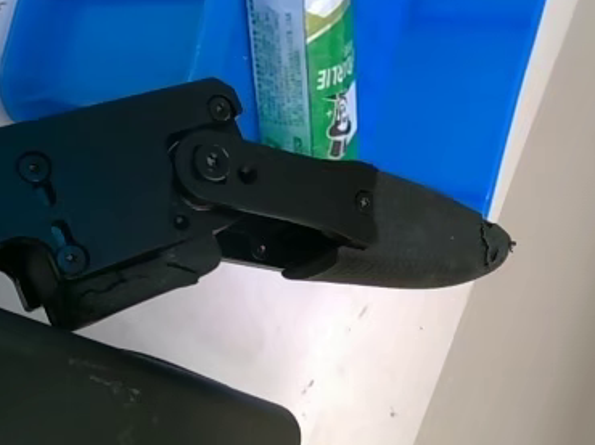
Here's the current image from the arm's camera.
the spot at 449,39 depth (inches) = 13.6
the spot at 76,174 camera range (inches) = 3.0
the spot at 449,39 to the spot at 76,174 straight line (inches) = 12.0
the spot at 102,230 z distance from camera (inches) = 3.0
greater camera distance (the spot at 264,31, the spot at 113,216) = spot at 264,31
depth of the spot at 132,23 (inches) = 5.7
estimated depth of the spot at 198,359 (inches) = 10.3
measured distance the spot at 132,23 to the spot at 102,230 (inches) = 3.3
